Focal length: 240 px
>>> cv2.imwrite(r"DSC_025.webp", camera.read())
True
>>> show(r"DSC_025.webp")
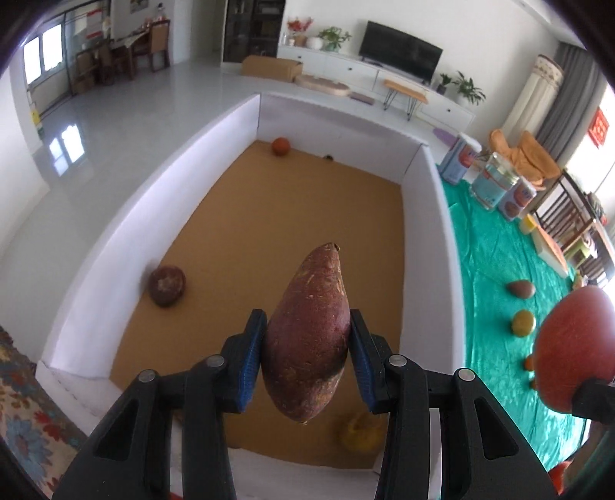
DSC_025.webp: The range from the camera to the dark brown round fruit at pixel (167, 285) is 21.0 centimeters.
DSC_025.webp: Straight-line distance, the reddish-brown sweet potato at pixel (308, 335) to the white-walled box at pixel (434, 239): 20.0 centimeters.
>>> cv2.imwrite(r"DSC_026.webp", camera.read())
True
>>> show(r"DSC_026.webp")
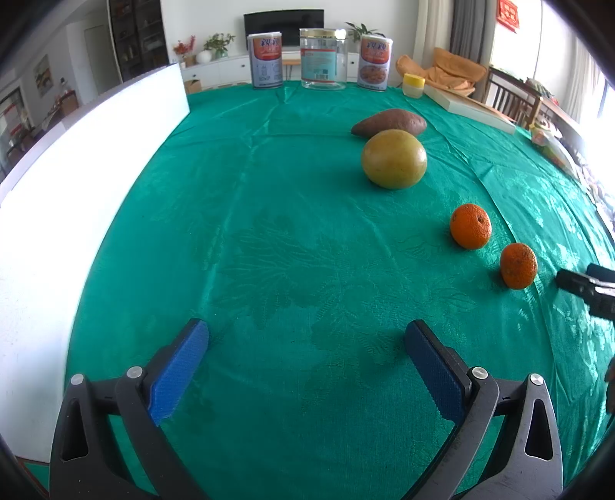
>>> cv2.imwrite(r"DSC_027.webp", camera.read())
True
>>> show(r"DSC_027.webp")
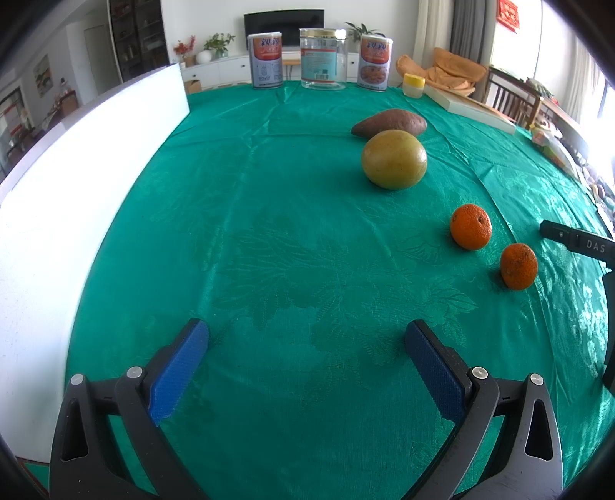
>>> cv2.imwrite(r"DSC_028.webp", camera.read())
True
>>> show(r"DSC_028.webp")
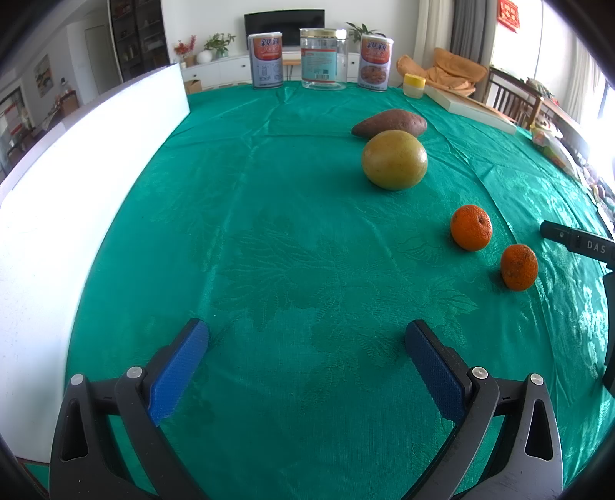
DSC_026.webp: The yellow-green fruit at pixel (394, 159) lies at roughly 15.1 centimeters from the camera.
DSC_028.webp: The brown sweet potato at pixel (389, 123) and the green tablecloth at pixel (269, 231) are 16.9 centimeters apart.
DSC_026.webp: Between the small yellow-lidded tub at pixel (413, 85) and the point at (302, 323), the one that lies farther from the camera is the small yellow-lidded tub at pixel (413, 85).
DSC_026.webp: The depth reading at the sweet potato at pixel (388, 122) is 20.5 centimeters.
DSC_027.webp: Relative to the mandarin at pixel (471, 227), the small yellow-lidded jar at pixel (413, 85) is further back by 22.7 centimeters.
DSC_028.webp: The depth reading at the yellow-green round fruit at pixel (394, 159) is 15.0 centimeters.
